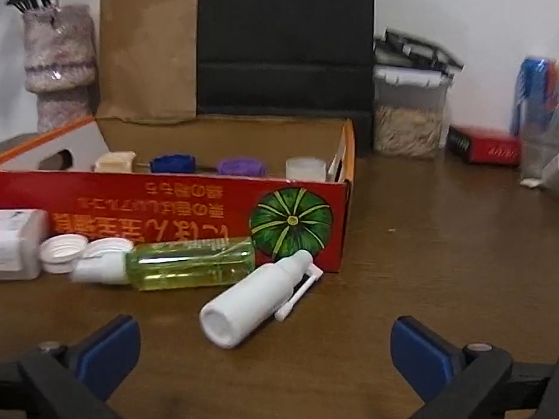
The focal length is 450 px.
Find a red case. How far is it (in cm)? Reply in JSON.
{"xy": [485, 144], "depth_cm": 58.6}
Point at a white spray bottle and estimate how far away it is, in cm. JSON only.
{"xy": [261, 305], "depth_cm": 26.1}
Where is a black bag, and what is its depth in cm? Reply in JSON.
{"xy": [285, 20], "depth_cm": 57.8}
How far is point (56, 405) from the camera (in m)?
0.066
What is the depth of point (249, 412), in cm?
20.7
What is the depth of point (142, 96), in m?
0.701
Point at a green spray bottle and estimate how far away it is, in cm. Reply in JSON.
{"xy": [188, 263], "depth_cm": 30.0}
